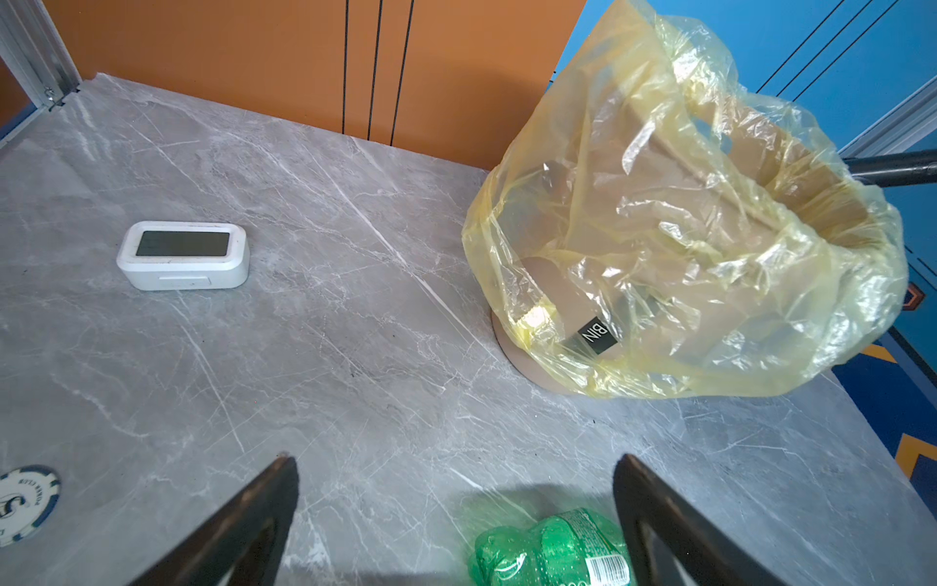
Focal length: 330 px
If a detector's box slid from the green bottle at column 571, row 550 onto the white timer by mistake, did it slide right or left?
left

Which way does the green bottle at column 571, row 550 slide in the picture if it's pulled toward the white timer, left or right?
left

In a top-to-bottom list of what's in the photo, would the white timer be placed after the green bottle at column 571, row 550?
no

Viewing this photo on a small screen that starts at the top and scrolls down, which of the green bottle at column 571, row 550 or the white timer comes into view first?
the white timer

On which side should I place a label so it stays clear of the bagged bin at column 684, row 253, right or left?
left

